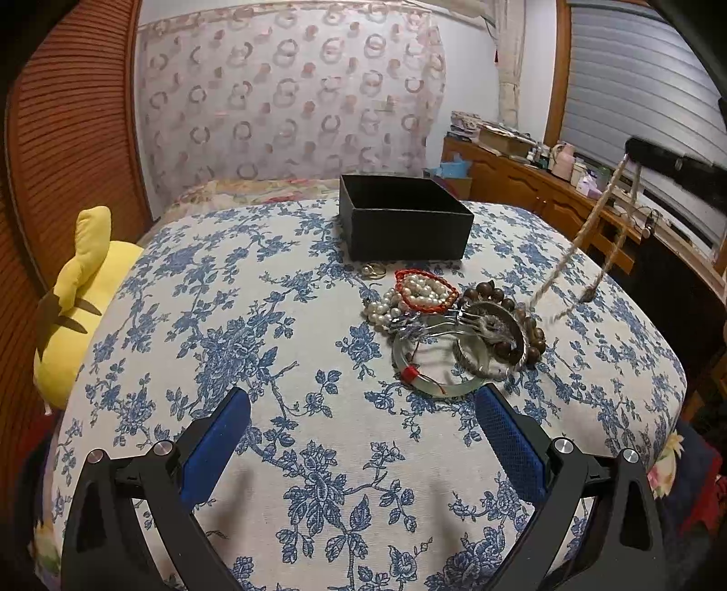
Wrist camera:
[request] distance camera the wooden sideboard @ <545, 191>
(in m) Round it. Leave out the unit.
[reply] 1.22
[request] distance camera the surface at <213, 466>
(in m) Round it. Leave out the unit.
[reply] 0.07
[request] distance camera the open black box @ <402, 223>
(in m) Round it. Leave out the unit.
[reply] 0.26
